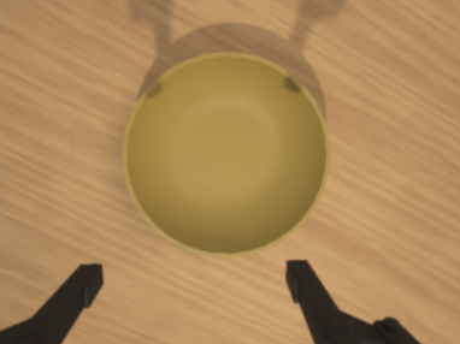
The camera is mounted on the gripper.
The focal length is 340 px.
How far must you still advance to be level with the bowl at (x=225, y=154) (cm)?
13.2 cm
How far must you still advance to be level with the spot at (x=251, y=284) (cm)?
13.3 cm
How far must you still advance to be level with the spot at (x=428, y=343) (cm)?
13.6 cm
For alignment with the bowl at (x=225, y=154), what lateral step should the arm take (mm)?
Right 16 mm
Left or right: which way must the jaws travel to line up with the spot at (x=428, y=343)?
Right
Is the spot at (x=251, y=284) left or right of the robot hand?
Right
